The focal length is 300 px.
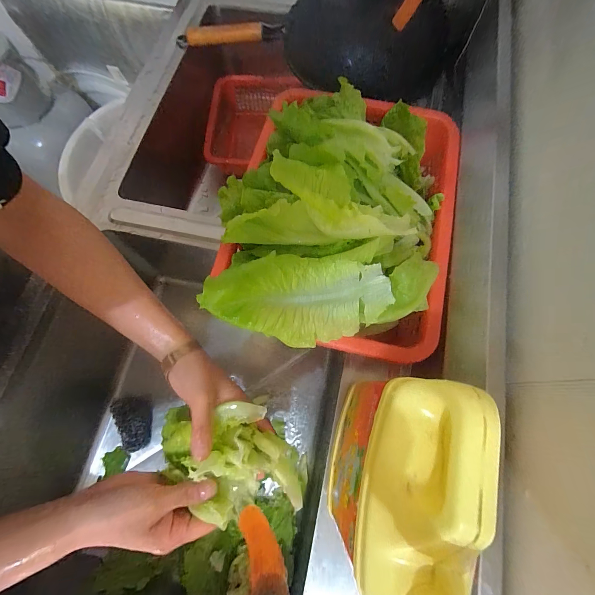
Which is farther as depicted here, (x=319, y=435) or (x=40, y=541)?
(x=319, y=435)

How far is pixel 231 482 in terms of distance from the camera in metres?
0.30

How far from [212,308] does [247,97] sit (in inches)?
27.57

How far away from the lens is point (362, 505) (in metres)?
0.20

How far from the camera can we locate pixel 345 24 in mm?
509

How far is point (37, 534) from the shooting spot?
0.826 feet

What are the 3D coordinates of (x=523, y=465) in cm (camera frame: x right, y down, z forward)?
(18.1, 13.5, 23.7)

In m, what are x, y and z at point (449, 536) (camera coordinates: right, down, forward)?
(0.079, 0.124, 0.154)

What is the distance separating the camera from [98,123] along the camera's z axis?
2.750 ft

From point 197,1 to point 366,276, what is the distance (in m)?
0.76

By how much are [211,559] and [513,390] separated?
49.6 cm

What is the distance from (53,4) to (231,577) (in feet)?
4.19

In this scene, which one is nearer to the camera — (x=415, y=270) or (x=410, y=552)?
(x=410, y=552)

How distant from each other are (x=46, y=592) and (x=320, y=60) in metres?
0.98

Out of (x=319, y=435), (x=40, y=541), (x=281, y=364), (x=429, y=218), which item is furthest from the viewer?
(x=281, y=364)

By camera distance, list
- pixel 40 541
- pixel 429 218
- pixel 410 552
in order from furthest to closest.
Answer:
pixel 429 218 > pixel 40 541 > pixel 410 552

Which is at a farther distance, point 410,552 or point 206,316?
point 206,316

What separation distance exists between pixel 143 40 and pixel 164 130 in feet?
0.82

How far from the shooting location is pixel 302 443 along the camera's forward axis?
0.55 m

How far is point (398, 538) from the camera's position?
176mm

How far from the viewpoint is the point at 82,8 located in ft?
2.35

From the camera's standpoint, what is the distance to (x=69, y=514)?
26.0 cm

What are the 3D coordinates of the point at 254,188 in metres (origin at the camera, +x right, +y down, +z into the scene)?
(-0.047, -0.118, 0.321)
